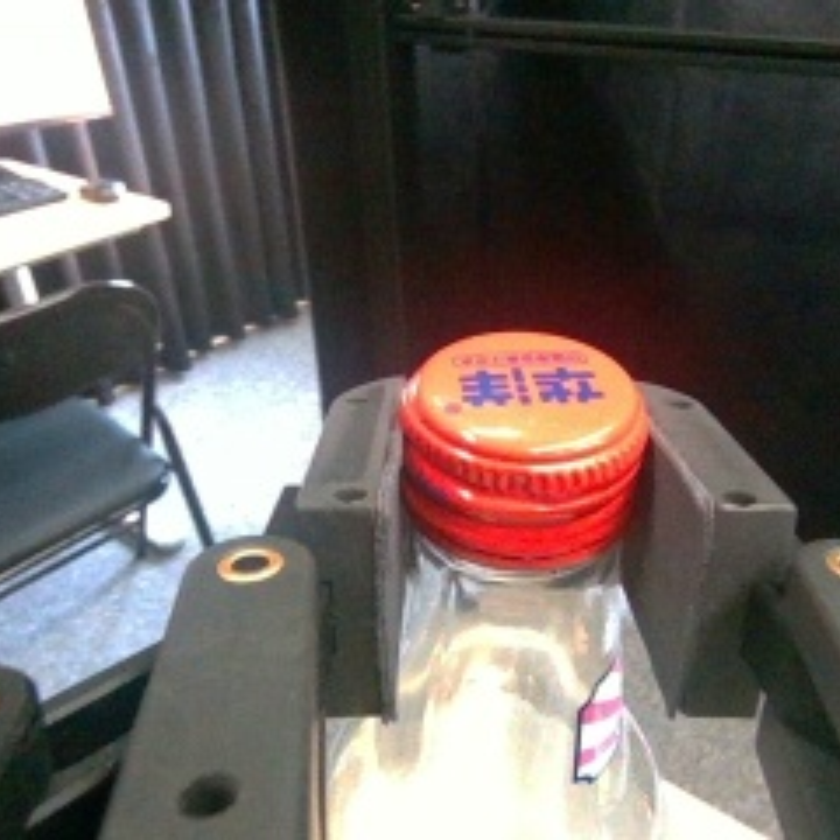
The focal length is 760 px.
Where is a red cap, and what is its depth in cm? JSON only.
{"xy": [519, 407], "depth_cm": 9.2}
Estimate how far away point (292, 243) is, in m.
2.519
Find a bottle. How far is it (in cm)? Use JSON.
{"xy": [509, 586], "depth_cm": 9.2}
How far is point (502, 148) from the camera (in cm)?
128.9
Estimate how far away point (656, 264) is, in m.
1.225
